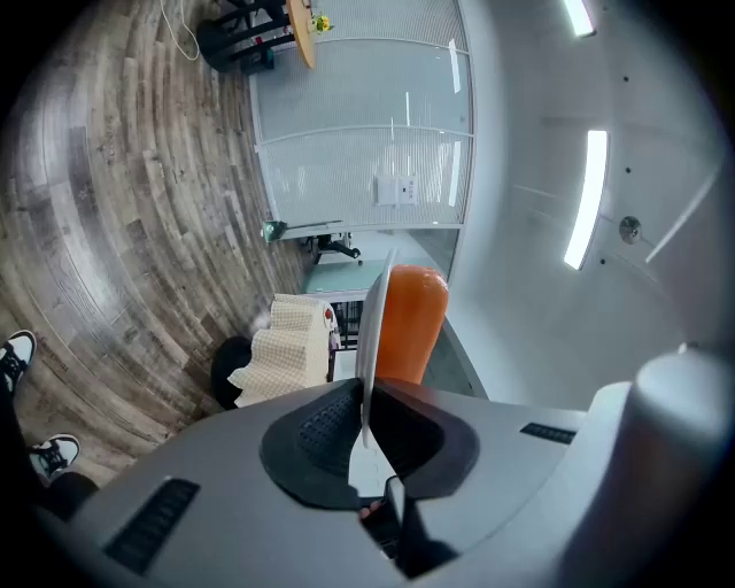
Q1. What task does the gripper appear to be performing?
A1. The gripper appears to be holding a thin, pale object next to a rounded orange item.

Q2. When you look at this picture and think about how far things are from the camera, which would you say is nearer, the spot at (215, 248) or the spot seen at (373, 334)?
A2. Between the spot at (215, 248) and the spot seen at (373, 334), the one closer to the camera is the spot seen at (373, 334).

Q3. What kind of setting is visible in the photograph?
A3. An indoor room with wood-look flooring

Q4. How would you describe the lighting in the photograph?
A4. Bright, from overhead strip lights

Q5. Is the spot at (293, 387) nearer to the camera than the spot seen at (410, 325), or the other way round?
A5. Comparing how far the spot seen at (410, 325) and the spot at (293, 387) are from the camera, the nearer is the spot seen at (410, 325).

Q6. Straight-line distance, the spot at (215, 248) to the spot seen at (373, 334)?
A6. A string stretched from the spot at (215, 248) to the spot seen at (373, 334) would measure 1.32 m.

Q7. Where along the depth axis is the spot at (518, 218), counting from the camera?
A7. Looking through the camera, the spot at (518, 218) is about 1.74 m away.

